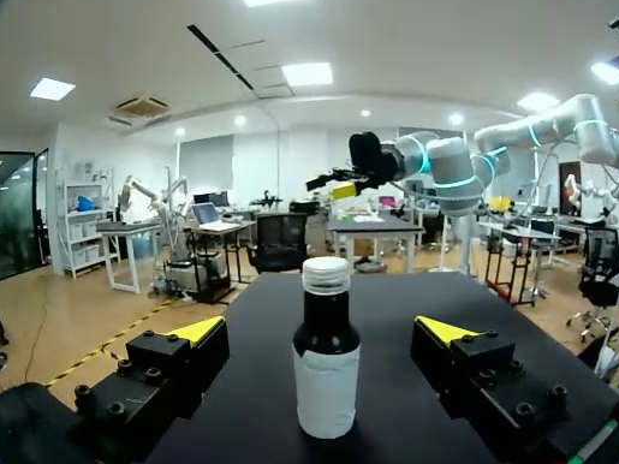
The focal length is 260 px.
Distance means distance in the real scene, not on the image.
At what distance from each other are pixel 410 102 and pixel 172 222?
11.636 ft

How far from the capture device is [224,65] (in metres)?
2.290

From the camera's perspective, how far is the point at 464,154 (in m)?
0.450

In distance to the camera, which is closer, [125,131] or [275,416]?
[275,416]

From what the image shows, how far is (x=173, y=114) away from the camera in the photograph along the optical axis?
12.338 feet

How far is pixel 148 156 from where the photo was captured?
4346 millimetres

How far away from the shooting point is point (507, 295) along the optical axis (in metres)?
2.023

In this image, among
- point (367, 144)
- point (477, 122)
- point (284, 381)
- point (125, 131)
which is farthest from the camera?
point (125, 131)

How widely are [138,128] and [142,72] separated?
2.275m

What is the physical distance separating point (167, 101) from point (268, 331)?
4045 mm

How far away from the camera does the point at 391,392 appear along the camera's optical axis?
0.934 feet

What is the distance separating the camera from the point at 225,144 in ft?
15.753

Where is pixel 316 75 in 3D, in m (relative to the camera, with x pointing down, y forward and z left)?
(-1.826, 2.571, -0.076)

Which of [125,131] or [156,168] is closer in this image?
[125,131]

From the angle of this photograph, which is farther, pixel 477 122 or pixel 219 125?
pixel 219 125

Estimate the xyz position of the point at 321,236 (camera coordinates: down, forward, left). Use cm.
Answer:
(6.7, 401.4, -18.9)

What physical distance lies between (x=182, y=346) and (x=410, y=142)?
58.2 centimetres

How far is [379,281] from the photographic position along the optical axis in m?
0.734

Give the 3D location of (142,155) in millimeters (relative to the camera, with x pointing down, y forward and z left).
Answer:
(-1508, 4189, 3394)

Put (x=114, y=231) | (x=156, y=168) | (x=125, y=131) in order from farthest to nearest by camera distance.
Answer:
(x=156, y=168) → (x=125, y=131) → (x=114, y=231)

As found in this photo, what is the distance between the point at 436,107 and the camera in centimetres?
301.7

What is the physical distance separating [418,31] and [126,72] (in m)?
3.083

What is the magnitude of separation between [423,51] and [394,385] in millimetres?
2708
